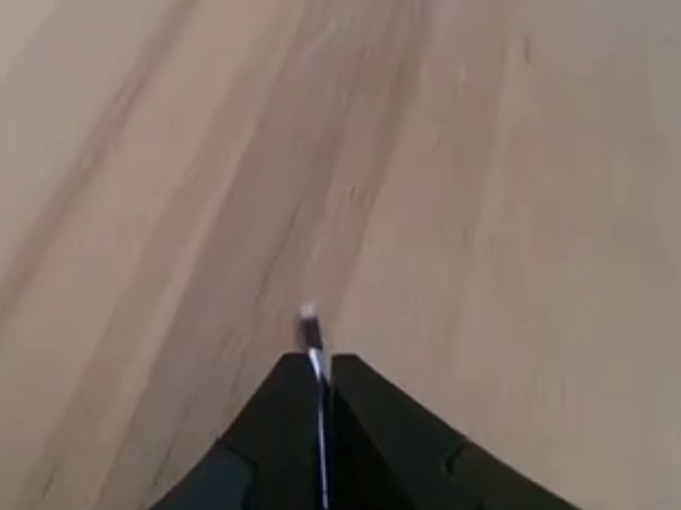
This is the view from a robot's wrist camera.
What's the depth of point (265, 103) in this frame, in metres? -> 0.133 m
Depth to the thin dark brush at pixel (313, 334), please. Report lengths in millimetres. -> 114 mm
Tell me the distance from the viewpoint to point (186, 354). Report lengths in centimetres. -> 10.5 cm
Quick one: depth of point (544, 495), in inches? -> 2.6 in
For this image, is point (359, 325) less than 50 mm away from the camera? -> no
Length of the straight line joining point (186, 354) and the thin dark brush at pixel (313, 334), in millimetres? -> 21 mm
